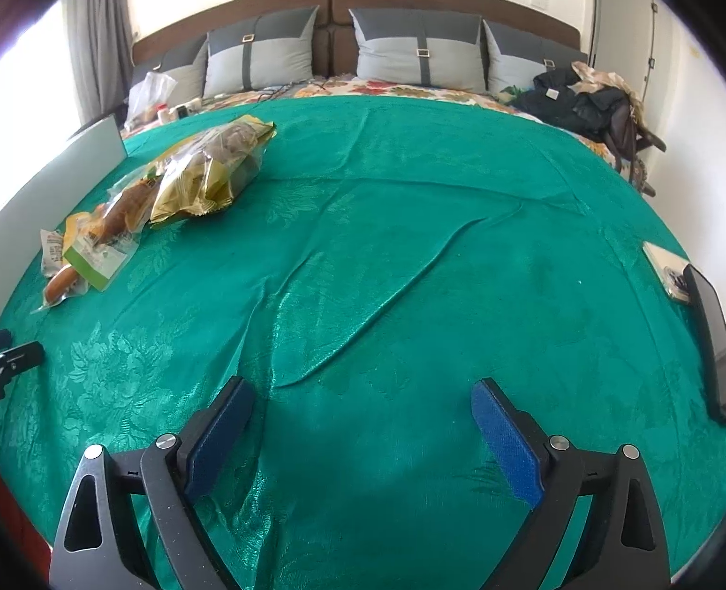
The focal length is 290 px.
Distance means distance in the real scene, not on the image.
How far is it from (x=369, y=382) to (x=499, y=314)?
0.255 ft

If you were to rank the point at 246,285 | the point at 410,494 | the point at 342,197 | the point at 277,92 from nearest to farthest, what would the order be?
the point at 410,494
the point at 246,285
the point at 342,197
the point at 277,92

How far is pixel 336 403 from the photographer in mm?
113

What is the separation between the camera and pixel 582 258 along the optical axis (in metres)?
0.172

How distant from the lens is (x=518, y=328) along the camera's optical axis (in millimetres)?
135

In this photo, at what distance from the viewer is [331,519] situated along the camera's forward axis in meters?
0.082

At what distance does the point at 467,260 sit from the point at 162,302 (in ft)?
0.619

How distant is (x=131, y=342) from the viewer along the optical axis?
0.128 metres

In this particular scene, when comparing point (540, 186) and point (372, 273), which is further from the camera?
point (540, 186)

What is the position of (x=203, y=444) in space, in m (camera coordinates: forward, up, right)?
(0.067, -0.043, -0.046)

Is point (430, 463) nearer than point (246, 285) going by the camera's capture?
Yes

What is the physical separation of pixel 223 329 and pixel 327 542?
0.365ft

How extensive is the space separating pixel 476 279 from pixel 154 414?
7.30 inches

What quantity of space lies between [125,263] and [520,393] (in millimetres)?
276

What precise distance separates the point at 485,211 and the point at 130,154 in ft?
2.049

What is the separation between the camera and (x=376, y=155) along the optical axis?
0.261m

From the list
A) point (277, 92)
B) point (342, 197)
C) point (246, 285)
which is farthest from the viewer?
point (277, 92)

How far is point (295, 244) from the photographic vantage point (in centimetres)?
17.6

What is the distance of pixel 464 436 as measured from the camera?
4.04 inches

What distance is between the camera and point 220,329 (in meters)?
0.135

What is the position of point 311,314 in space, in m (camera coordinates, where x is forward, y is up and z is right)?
(0.142, -0.010, -0.025)

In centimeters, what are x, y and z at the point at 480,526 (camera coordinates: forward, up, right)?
(7.7, -8.8, 4.6)

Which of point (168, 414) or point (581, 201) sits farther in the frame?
point (581, 201)
